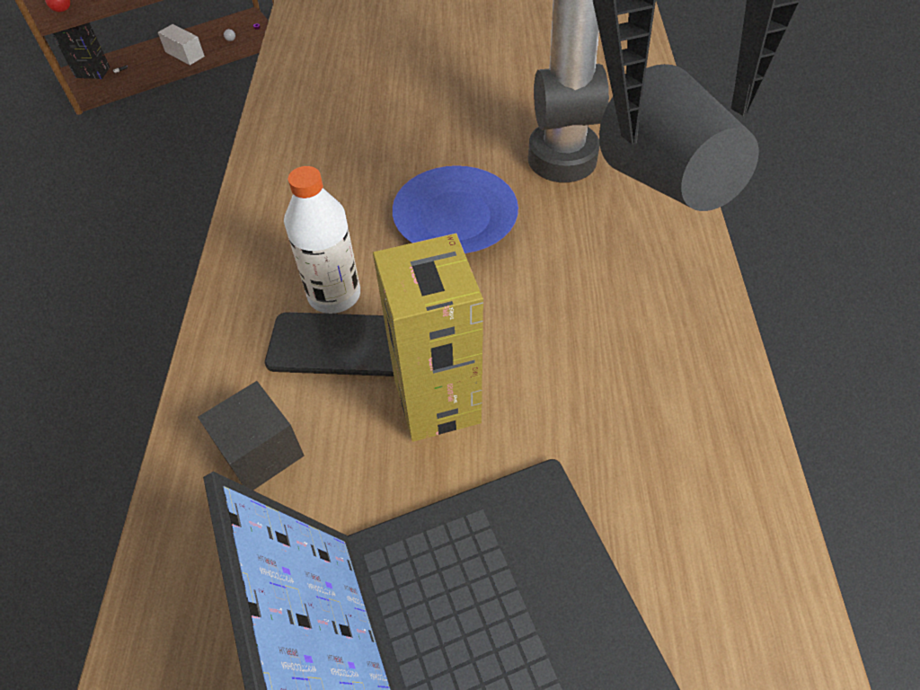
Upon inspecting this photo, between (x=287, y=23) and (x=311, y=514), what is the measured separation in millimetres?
832

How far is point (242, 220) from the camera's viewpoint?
0.861 meters

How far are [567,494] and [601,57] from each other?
70.9 cm

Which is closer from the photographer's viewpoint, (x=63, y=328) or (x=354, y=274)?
(x=354, y=274)

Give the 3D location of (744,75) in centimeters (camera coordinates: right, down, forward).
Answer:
(21.0, -19.9, 51.8)

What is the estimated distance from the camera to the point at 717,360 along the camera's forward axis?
728mm

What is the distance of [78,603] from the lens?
1309mm

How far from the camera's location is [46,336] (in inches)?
65.94

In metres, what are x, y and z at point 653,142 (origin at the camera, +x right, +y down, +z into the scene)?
(0.141, -0.148, 0.512)

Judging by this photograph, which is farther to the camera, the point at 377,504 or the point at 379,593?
the point at 377,504

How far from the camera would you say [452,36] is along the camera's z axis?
1.089 meters

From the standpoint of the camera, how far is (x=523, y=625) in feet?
1.860

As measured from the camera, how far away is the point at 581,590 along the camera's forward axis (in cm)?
58.3

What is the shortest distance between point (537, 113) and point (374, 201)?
0.745ft

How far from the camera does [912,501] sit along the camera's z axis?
139.5 centimetres

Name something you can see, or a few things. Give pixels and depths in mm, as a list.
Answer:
- cube (252, 436): 618 mm
- phone (329, 344): 739 mm

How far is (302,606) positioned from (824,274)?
1660 millimetres

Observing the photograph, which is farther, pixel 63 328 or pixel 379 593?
pixel 63 328
